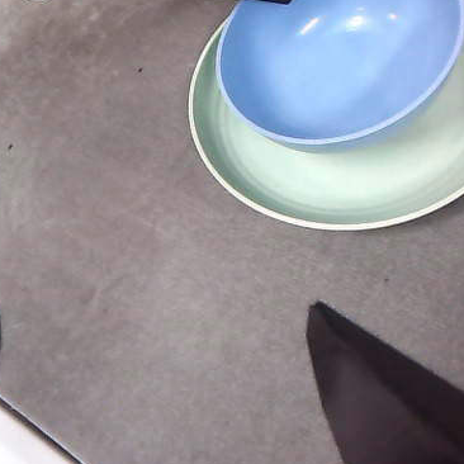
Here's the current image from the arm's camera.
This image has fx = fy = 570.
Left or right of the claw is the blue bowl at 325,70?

right

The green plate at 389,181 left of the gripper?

no

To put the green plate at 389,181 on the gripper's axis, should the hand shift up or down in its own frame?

down

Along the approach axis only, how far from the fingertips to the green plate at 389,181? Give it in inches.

about 8.5in

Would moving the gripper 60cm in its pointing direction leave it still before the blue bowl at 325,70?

no

